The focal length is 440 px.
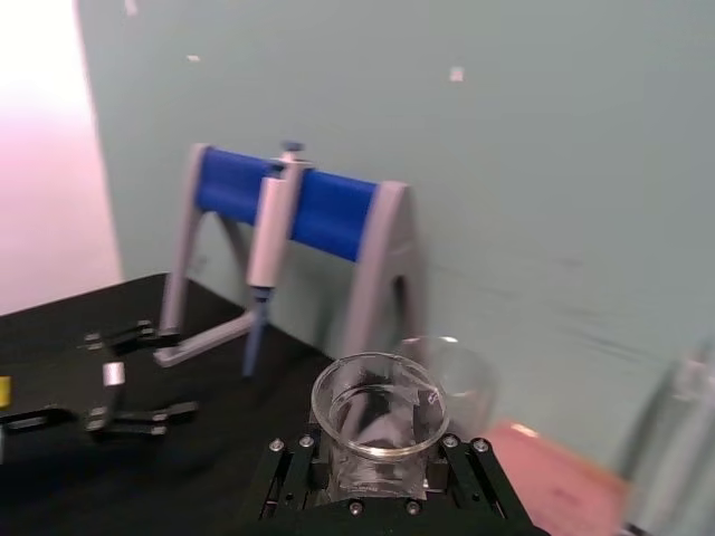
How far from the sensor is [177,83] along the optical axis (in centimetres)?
67.5

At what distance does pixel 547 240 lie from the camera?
0.373 meters

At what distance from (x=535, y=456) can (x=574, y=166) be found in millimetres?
249

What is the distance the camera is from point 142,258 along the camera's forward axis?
36.98 inches

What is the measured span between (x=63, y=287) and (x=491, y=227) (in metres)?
0.952

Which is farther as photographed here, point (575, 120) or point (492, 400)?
point (492, 400)

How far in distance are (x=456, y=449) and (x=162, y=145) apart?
76.6 centimetres

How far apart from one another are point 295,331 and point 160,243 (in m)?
0.395

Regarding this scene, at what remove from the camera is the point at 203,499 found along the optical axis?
0.384 metres

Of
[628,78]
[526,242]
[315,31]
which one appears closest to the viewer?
[628,78]

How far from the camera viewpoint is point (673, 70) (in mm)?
289

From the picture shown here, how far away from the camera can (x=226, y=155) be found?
48.6 centimetres

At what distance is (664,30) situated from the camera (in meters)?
0.287

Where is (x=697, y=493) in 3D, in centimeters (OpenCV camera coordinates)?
(27.2, 17.8, 34.6)

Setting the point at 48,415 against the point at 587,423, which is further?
the point at 587,423

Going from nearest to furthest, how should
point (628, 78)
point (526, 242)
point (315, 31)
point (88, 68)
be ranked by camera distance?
point (628, 78)
point (526, 242)
point (315, 31)
point (88, 68)

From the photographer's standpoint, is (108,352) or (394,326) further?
(394,326)

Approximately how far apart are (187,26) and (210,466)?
58.4cm

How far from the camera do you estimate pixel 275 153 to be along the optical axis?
57.1cm

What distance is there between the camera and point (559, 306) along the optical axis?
381 millimetres

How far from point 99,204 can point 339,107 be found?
2.402ft

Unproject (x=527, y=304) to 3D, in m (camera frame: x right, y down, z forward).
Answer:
(0.158, 0.033, 0.399)

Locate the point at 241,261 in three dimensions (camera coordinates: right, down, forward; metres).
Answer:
(-0.156, -0.009, 0.610)
